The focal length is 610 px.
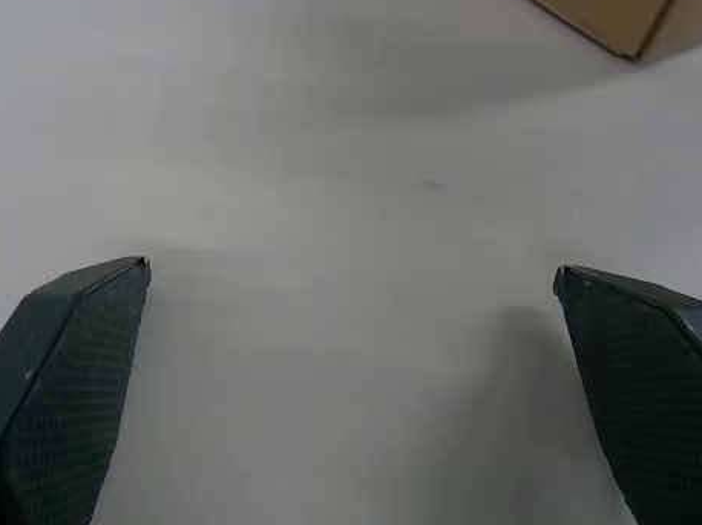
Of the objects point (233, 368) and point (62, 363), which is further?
point (233, 368)

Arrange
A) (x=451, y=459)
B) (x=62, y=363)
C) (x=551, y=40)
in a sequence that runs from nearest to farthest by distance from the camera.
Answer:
1. (x=62, y=363)
2. (x=451, y=459)
3. (x=551, y=40)

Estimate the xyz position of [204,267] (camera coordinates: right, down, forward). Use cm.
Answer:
(-2.6, 0.1, 10.7)

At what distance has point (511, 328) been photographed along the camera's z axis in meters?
0.105

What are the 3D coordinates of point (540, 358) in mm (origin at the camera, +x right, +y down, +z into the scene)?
(31, 16, 103)

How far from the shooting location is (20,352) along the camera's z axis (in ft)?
0.204

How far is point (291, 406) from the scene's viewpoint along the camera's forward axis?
9.3 cm

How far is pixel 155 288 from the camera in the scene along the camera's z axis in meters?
0.104

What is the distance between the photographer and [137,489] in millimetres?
84

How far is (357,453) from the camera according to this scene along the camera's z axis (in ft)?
0.295

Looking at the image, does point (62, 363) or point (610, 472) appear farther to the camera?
point (610, 472)

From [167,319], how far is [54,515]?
0.134 feet

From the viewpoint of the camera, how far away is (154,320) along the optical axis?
0.328 feet

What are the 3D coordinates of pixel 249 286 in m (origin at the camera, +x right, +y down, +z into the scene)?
(-0.018, 0.004, 0.105)

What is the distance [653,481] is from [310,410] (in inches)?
1.84

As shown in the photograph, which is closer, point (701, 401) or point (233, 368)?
point (701, 401)

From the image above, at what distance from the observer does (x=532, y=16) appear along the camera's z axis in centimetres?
17.5

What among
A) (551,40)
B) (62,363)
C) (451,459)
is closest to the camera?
(62,363)

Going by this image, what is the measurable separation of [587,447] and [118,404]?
0.227ft

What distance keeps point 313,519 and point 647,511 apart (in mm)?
43

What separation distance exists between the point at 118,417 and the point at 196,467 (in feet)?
0.047

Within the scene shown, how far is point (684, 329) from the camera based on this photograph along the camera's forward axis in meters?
0.072
